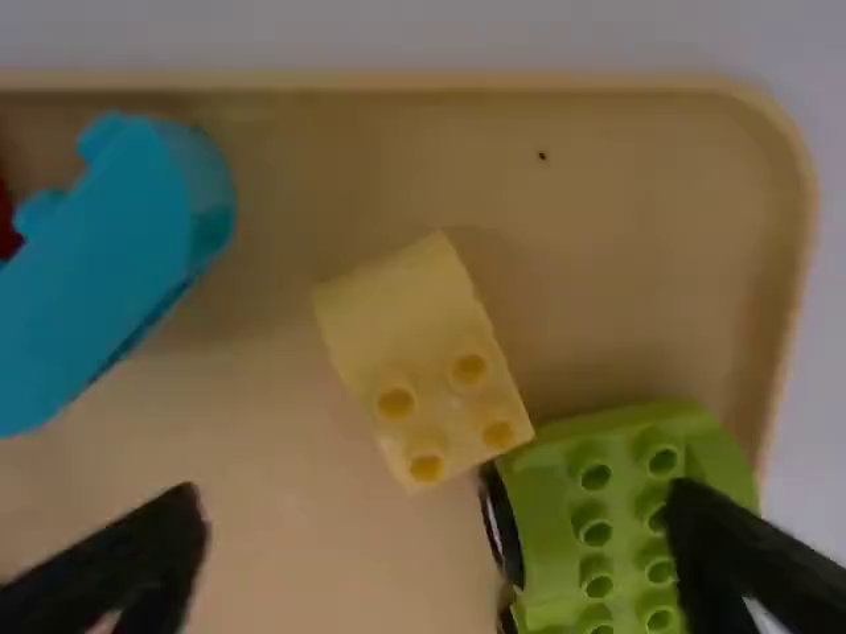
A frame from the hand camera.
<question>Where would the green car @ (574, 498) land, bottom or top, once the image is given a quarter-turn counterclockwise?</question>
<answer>top</answer>
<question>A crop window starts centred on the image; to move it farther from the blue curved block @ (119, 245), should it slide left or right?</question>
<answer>right</answer>
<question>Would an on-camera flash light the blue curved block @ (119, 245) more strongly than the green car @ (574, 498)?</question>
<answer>yes</answer>
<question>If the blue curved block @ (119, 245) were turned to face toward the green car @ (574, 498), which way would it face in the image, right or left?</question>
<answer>right</answer>
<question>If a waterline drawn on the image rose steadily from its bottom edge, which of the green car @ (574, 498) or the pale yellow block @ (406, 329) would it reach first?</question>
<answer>the green car</answer>
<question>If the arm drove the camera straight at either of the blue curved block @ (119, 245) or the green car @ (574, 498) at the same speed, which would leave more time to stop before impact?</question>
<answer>the green car</answer>
